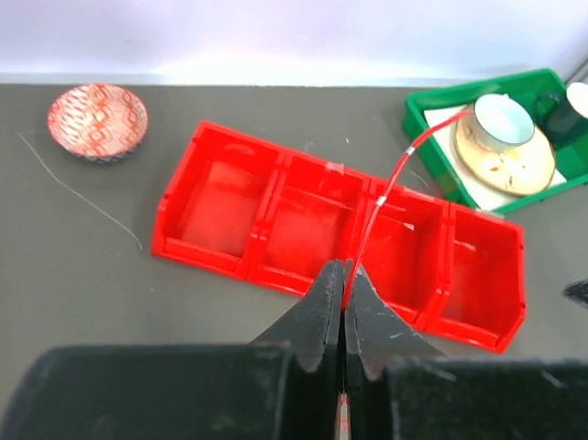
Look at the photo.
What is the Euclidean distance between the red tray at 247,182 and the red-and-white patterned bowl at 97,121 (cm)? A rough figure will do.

The distance from the red tray at 247,182 to the red-and-white patterned bowl at 97,121 is 22 centimeters.

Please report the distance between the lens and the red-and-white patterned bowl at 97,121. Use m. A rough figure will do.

The estimated depth of the red-and-white patterned bowl at 97,121 from the camera is 0.60 meters.

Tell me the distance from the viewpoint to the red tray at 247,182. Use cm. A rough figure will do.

The red tray at 247,182 sits 63 centimeters from the camera.

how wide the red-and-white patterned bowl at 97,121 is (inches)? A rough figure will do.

The estimated width of the red-and-white patterned bowl at 97,121 is 5 inches.

